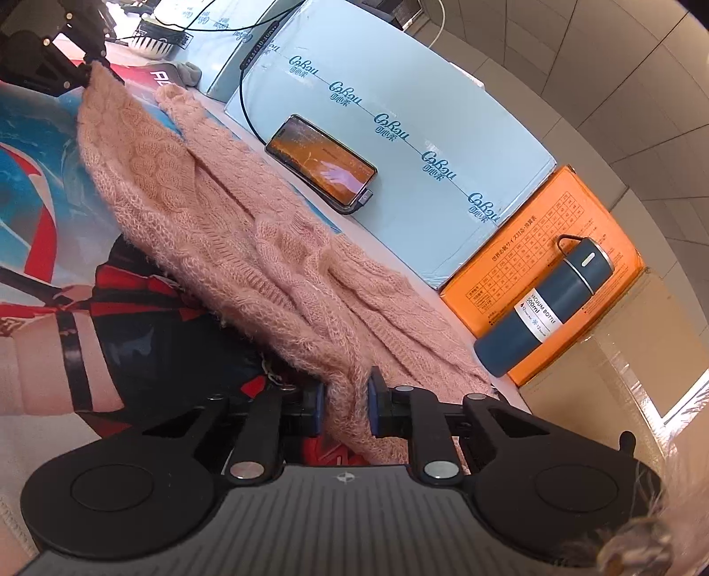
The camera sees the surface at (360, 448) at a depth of 14.0 cm.
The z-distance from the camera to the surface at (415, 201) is 45.6 cm.
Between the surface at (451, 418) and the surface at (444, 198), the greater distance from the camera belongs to the surface at (444, 198).
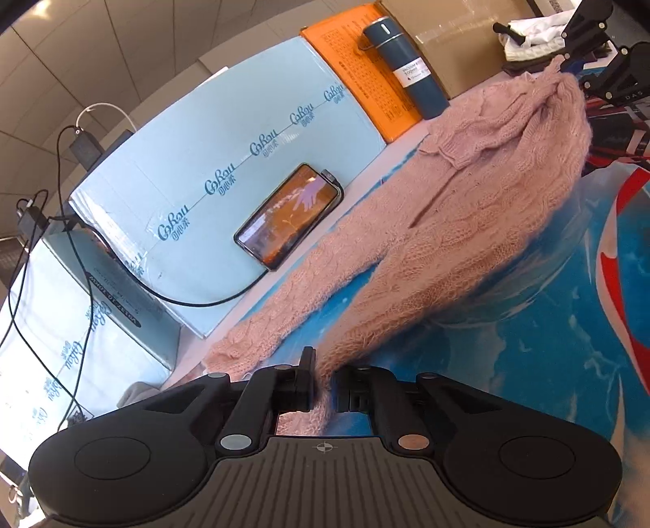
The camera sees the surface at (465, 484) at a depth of 4.4 cm.
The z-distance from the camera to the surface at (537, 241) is 14.8 cm.
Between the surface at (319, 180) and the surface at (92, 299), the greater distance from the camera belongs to the surface at (319, 180).
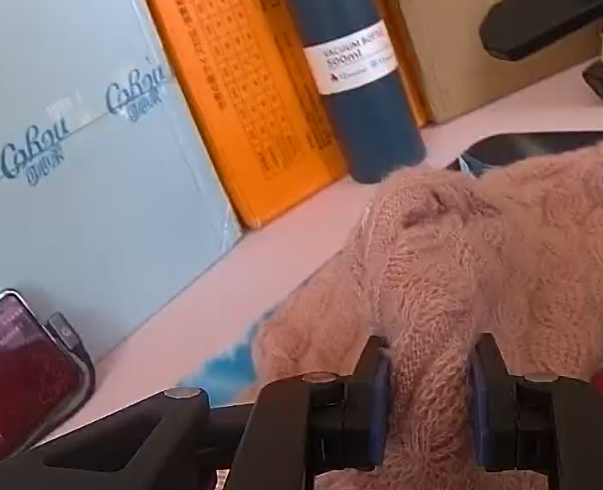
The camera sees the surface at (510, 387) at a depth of 10.3 cm.
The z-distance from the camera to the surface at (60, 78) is 38.7 cm.
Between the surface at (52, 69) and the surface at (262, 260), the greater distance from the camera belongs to the surface at (262, 260).
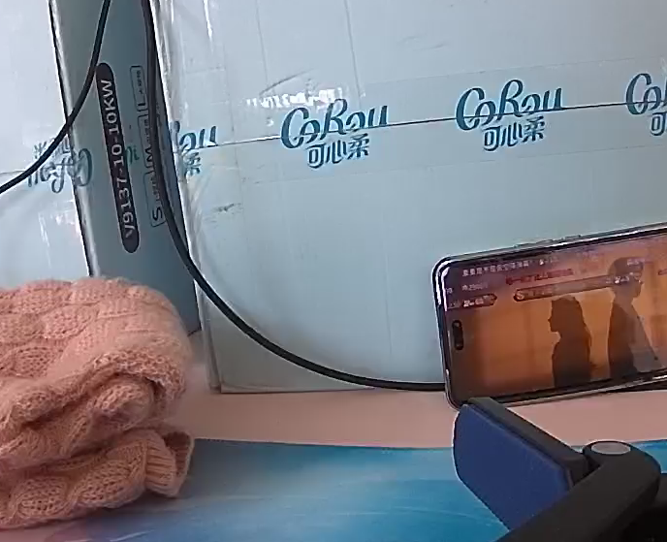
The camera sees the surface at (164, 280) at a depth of 47.8 cm.
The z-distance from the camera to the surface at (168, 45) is 35.5 cm.
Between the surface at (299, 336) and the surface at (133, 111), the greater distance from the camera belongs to the surface at (133, 111).
